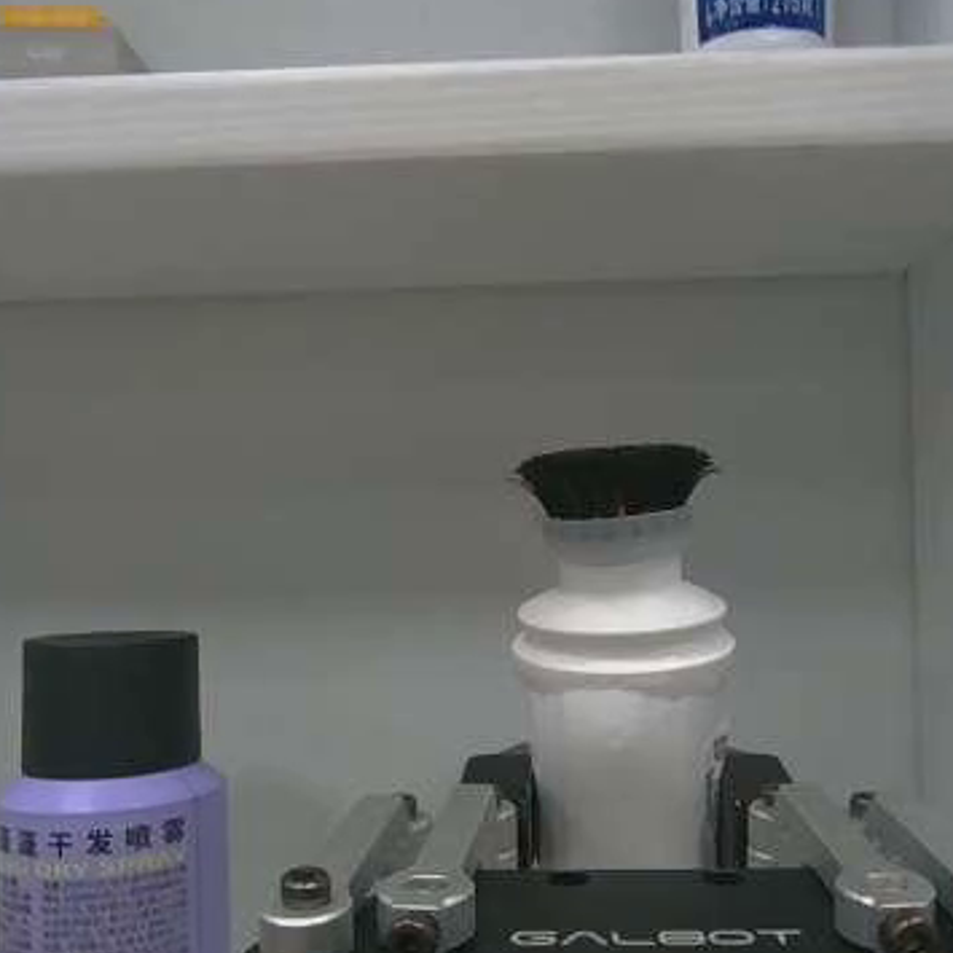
Query: Tell me the width of the black cap at [108, 696] in the real world. Give it in centimetres. Number only.
Result: 3
